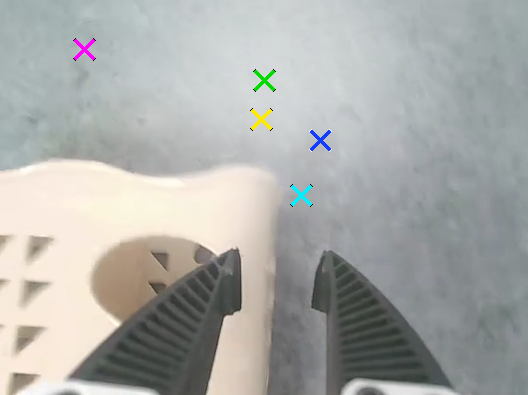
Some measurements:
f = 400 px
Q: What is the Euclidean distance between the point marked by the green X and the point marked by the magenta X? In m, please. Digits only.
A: 0.113
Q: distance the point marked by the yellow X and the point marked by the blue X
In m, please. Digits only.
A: 0.035
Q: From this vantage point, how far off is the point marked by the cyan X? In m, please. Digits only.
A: 0.218
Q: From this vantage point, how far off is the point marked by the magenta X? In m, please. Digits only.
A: 0.247
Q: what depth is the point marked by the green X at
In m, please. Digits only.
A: 0.232
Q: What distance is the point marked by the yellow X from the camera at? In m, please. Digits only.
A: 0.228
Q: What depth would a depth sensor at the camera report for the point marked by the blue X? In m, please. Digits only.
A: 0.223
